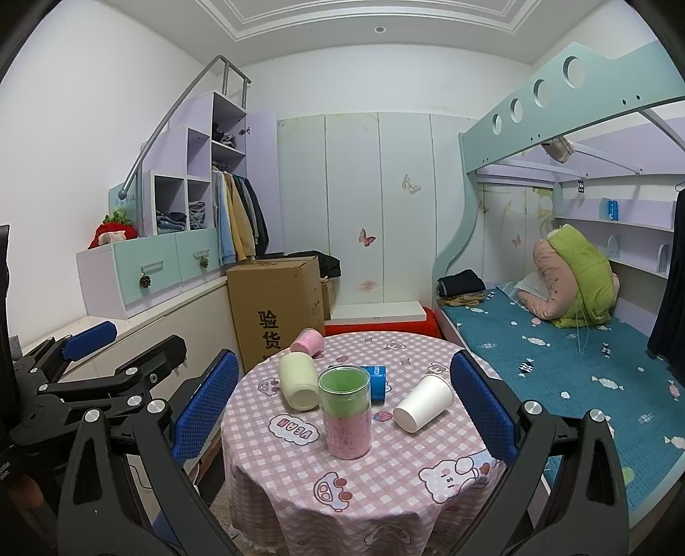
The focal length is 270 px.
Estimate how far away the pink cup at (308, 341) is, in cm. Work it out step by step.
True size ≈ 7.3 cm
Edges: (295, 338), (323, 345)
Size in the image = √((323 − 295)² + (345 − 338)²) = 29 px
Depth = focal length × true size ÷ size in the image = 270 × 7.3 ÷ 29 = 68.0 cm
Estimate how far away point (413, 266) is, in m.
1.932
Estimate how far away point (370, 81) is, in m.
1.657
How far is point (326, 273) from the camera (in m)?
1.782
